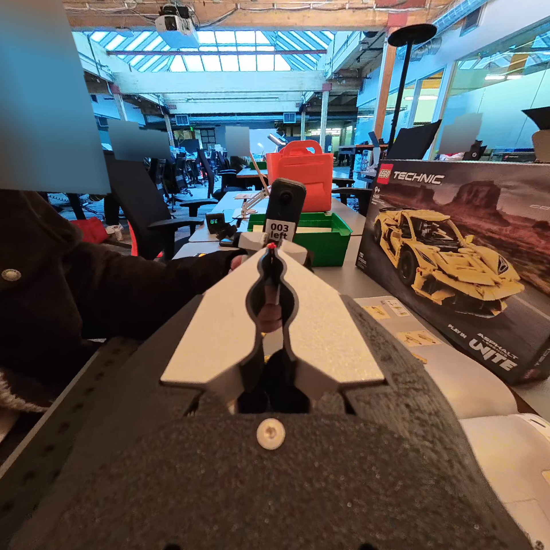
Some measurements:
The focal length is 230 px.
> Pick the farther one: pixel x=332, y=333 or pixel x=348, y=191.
pixel x=348, y=191
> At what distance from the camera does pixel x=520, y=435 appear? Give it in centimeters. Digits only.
22.5
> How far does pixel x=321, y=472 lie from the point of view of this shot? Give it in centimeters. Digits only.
4.4
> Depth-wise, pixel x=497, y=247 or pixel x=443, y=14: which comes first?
pixel x=497, y=247
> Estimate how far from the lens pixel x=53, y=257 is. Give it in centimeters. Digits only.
30.3
